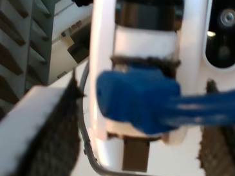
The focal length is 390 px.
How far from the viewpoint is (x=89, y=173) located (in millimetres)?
1431

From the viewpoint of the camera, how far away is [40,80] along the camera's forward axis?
14.685 feet

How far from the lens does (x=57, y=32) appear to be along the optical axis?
16.199 ft

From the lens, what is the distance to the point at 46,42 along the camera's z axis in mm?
4727

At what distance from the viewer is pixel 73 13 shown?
4997mm

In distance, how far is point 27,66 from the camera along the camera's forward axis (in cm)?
408.6

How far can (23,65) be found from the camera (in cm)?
402.4

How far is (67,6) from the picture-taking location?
16.499 ft
